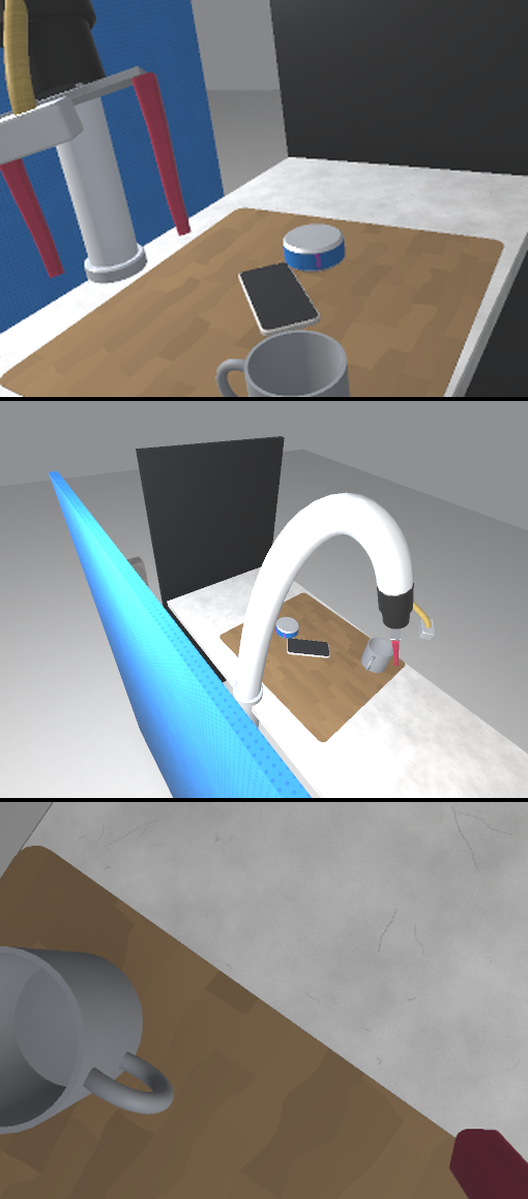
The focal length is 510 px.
Operator: please estimate depth for the mug near (28, 1038)
Tell me briefly.
Robot: Looks like 29.9 centimetres.
Operator: Range to point (71, 1127)? Tell me briefly.
Robot: Around 30.5 centimetres.
Operator: What's the camera depth reading for point (15, 924)? Tell me briefly.
Robot: Maybe 30.0 centimetres.
Operator: Please estimate how far point (243, 1158) lies from point (38, 1044). Tell me briefly.
Robot: ~13.8 centimetres
Operator: What's the depth of point (77, 883) in this frame? Tell me briefly.
Robot: 29.5 centimetres.
Operator: What is the distance between the mug near (28, 1038) and point (299, 1027), measured point to point? Tell me briefly.
Robot: Somewhere around 16.2 centimetres.
